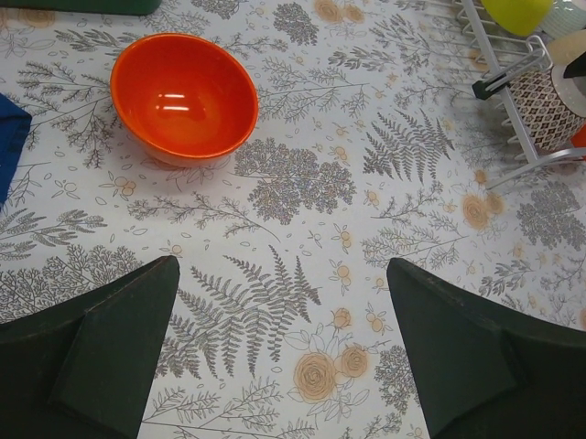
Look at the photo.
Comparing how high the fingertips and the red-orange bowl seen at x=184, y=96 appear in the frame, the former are lower.
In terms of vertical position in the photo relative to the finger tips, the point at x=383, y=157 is further up.
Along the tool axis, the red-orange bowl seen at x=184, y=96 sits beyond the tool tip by 202 mm.
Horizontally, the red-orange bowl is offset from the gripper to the left.
